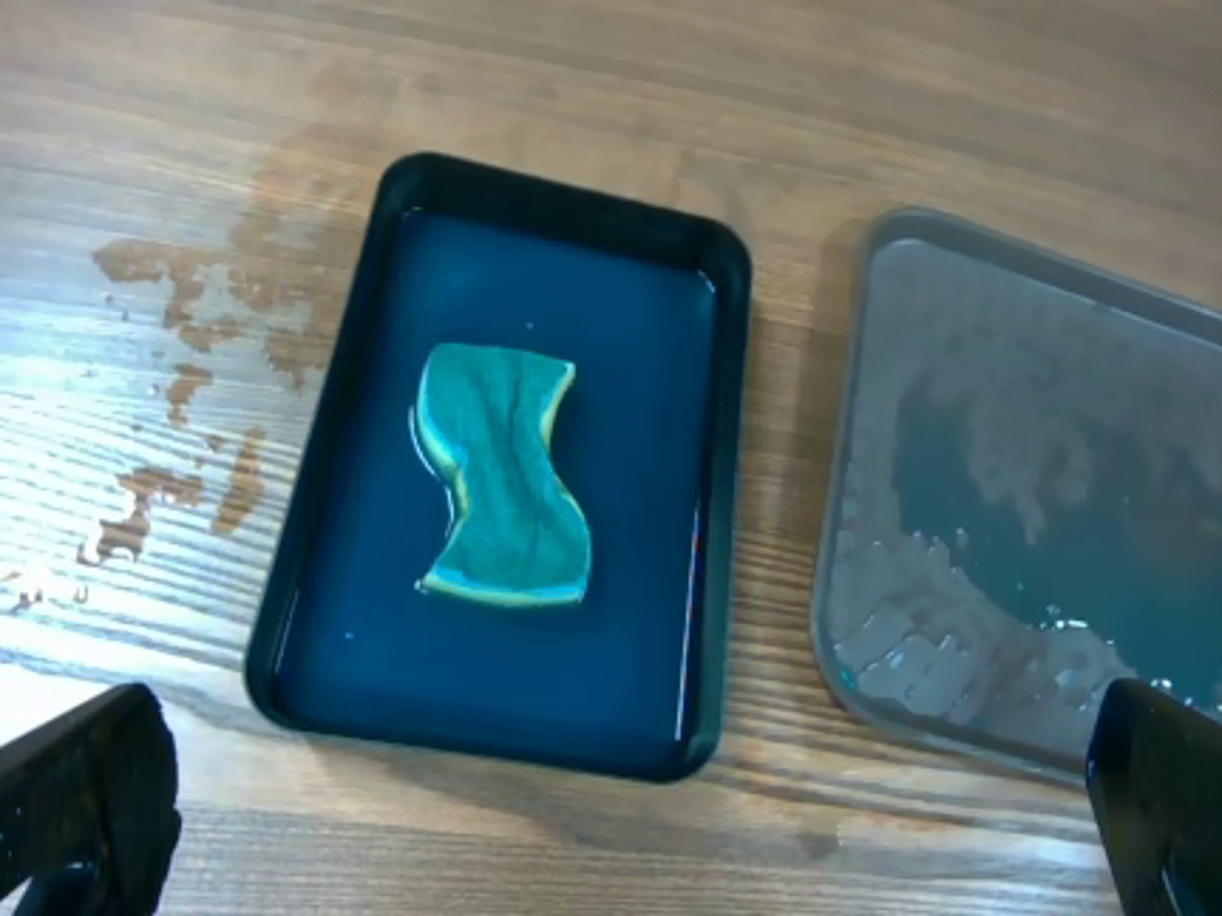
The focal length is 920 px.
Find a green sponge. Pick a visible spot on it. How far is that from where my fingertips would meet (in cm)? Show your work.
Where the fingertips would meet: at (627, 733), depth ≈ 9.5 cm
Green sponge: at (514, 560), depth ≈ 38.0 cm
Ahead = object depth − fingertip depth = 38.0 − 9.5 = 28.5 cm
Right of the fingertips ≈ -4.9 cm
Down from the fingertips ≈ 2.9 cm
Total distance = √(ahead² + right² + down²) = √(28.5² + (-4.9)² + 2.9²) = 29.1 cm
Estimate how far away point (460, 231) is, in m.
0.473
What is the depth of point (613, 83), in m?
0.542
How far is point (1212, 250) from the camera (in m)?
0.600
